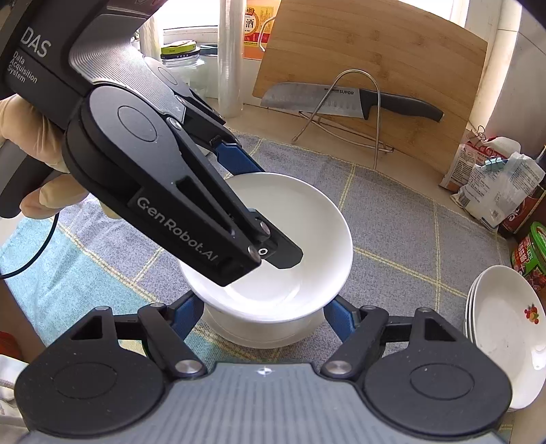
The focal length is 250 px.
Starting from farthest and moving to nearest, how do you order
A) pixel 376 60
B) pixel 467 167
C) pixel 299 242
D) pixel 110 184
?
pixel 467 167, pixel 376 60, pixel 299 242, pixel 110 184

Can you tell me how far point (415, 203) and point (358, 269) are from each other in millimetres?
172

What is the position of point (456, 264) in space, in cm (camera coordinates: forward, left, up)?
(26.5, -25.5, -4.1)

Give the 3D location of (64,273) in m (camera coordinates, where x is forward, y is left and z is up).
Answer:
(0.222, 0.228, -0.045)

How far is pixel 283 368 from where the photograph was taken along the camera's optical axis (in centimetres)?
5.7

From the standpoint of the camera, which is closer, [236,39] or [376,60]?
[376,60]

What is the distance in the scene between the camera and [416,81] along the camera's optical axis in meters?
0.277

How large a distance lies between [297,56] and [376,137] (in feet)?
0.607

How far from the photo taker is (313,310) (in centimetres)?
11.5

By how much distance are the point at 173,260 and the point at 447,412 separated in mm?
256

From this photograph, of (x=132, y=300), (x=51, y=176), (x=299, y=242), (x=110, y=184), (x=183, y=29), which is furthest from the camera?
(x=183, y=29)

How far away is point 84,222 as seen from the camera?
26.9 centimetres

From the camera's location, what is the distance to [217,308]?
11.3 cm

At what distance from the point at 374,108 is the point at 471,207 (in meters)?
0.234

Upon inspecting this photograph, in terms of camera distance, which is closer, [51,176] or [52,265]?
[51,176]

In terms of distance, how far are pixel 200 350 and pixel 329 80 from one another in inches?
15.82

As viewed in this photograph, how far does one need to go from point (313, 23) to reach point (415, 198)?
331mm

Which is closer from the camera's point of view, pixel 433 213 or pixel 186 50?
pixel 433 213

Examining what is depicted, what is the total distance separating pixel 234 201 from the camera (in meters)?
0.101

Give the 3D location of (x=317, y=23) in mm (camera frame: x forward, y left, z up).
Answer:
(302, -87, 345)

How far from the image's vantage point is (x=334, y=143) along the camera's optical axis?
0.415 m

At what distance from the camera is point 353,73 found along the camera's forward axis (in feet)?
1.030

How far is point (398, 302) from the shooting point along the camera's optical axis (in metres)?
0.233
